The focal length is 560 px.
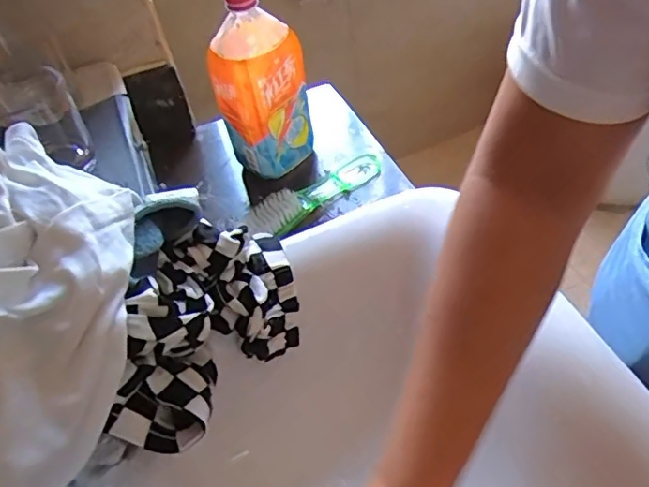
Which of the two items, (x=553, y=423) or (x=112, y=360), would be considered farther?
(x=553, y=423)

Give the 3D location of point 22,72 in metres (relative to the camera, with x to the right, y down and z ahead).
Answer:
(-0.355, -0.203, 0.670)

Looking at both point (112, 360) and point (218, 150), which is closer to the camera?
point (112, 360)

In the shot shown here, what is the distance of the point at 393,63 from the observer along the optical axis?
1.443 metres

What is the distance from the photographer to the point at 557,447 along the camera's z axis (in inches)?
15.98

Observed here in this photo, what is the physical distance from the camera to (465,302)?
33.4cm

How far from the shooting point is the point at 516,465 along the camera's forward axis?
1.350 ft

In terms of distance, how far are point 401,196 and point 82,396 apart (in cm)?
29.5

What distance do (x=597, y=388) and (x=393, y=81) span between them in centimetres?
119.3

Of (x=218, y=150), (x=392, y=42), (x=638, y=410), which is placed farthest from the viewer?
(x=392, y=42)

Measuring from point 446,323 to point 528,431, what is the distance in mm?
141

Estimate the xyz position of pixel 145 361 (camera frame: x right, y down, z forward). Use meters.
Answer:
(-0.112, 0.074, 0.366)

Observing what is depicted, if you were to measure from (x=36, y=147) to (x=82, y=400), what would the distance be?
0.167m

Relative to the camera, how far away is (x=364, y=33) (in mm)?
1345

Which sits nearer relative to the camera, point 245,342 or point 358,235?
point 245,342

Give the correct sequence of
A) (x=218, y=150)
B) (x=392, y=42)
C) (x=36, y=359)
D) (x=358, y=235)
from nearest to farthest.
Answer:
(x=36, y=359) → (x=358, y=235) → (x=218, y=150) → (x=392, y=42)

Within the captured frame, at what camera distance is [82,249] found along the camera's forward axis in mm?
316

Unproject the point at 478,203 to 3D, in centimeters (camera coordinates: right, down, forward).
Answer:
(9.3, -2.4, 33.4)

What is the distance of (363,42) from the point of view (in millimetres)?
1356

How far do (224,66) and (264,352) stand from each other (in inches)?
12.03

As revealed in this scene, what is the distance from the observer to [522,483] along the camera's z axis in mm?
406

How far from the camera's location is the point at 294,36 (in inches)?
22.98

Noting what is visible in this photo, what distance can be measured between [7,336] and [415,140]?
54.55 inches
